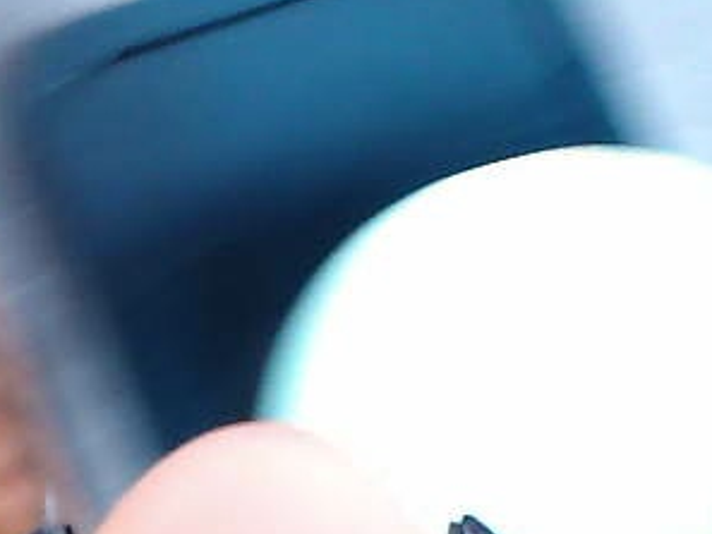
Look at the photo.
What distance is the point at (x=121, y=49) from the camera at? Its depth is about 0.283m.
What distance is the bowl near (x=626, y=444) from the camera at? Its depth is about 0.287m.
What distance is the point at (x=61, y=5) from the camera at? Its depth is about 0.289m.
